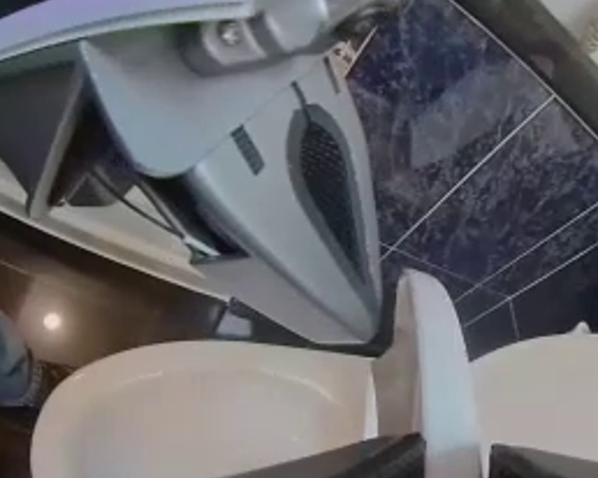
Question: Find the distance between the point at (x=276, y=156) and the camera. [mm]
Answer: I'd say 106 millimetres.

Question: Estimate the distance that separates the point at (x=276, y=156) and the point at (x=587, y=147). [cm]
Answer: roughly 51.1 centimetres

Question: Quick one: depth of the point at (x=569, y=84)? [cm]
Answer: It's 33.5 centimetres away.

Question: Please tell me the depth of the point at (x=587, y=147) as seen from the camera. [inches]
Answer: It's roughly 15.2 inches from the lens.

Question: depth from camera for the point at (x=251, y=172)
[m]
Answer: That's 0.098 metres.

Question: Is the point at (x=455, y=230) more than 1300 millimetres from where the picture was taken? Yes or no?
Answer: No.

